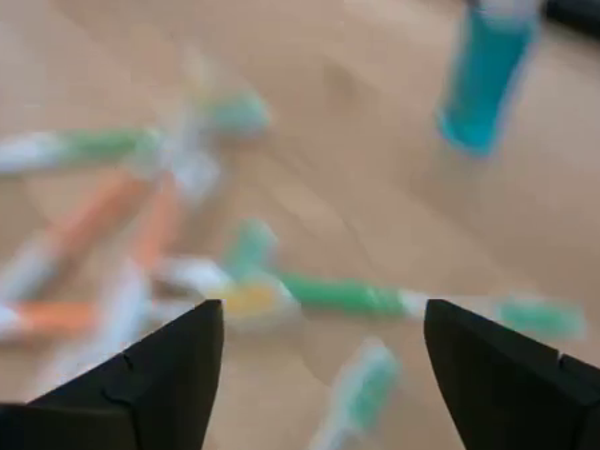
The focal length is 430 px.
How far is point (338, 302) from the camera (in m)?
0.18
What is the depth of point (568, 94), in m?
0.23
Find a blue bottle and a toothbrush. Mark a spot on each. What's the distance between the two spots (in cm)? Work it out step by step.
Blue bottle: pixel (500, 22), depth ≈ 16.9 cm
Toothbrush: pixel (367, 379), depth ≈ 15.4 cm
Gap in the image plane ≈ 14.7 cm
Depth gap = 16.9 − 15.4 = 1.5 cm
Total distance = √(gap in the image plane² + depth gap²) = √(14.7² + 1.5²) = 14.8 cm
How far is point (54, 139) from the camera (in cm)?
24.7
